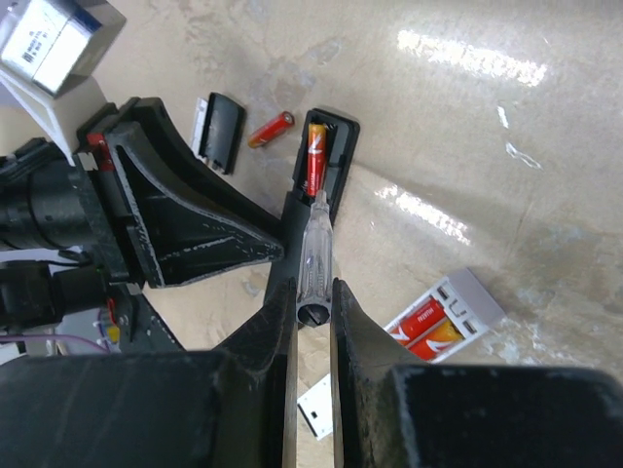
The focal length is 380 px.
### I want the depth gap: how far behind pixel 579,151 is pixel 521,327 (mm)? Leave out the unit.
25

### Give me the range from the camera to pixel 179,95. In mm, please. Leave out the unit.
355

### If you stretched a string from pixel 521,327 straight to pixel 445,58, how long would it be (mm)? Leave out the unit.
130

### Say the depth of pixel 294,300. In mm, please. Leave out the unit.
117

